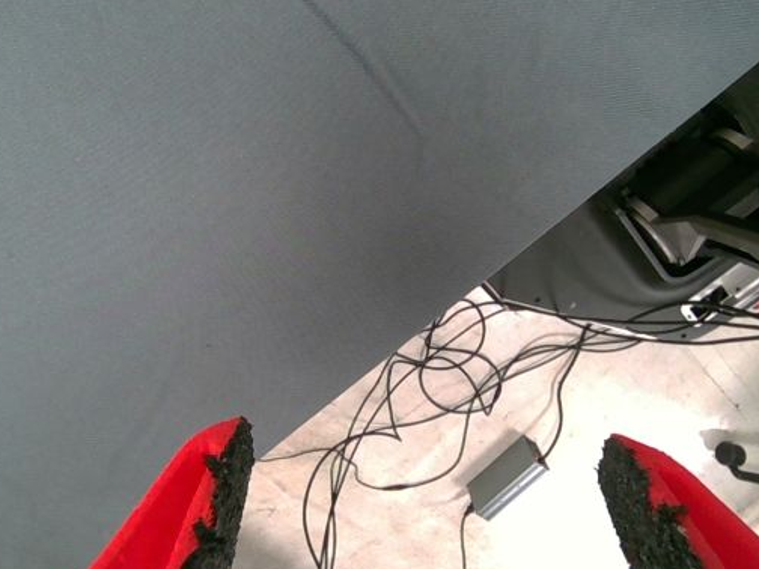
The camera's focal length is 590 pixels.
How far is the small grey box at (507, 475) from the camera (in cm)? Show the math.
True size ≈ 22.2 cm
Edge pixels: (473, 506), (538, 448)
Size in the image = sqrt((538 - 473)^2 + (506 - 448)^2) = 87 px
Depth = focal length * true size / size in the image = 590 * 22.2 / 87 = 150.6 cm
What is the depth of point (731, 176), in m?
0.767
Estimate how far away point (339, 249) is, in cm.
23.9
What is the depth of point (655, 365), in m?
1.402
